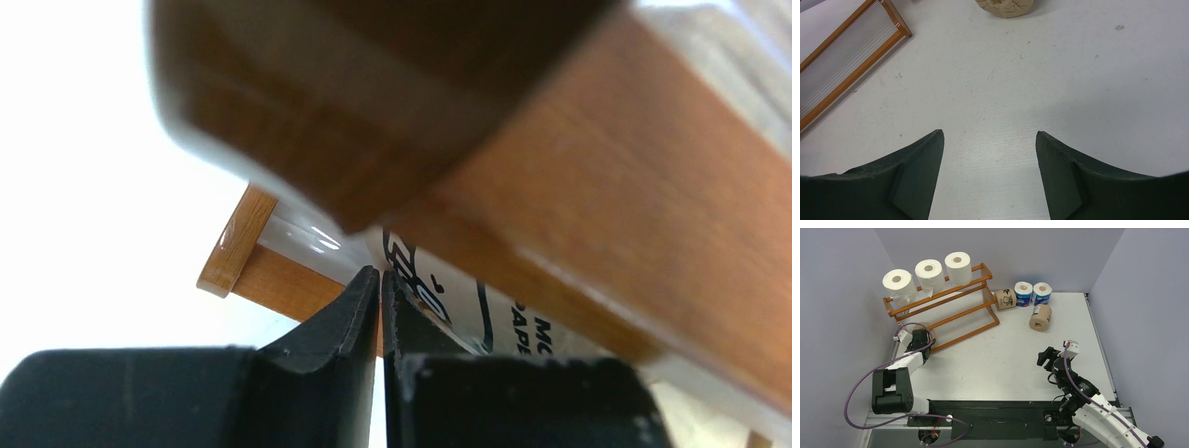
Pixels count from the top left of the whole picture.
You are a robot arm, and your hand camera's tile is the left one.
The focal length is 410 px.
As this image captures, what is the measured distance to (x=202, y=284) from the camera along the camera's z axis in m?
0.14

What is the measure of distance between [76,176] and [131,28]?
60mm

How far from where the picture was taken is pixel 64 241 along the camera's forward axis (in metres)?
0.15

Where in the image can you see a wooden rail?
(653, 186)

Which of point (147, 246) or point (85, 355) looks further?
point (147, 246)

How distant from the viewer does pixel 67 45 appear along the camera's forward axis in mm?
147

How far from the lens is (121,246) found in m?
0.16

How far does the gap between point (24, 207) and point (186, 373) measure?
166mm

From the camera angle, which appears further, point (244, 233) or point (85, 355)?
point (244, 233)

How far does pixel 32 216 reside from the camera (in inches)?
5.80

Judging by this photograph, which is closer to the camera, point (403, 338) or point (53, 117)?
point (403, 338)

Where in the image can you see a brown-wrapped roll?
[448, 299]

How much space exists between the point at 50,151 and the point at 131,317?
69 millimetres

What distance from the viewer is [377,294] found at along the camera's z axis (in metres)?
0.12

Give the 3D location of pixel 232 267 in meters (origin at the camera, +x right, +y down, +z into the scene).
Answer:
(-0.055, 0.013, 0.136)

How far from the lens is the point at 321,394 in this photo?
47 millimetres

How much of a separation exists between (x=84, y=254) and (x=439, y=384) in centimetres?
17.3

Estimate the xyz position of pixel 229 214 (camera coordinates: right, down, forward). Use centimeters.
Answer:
(-6.8, -0.6, 16.8)

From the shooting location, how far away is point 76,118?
14.9 cm
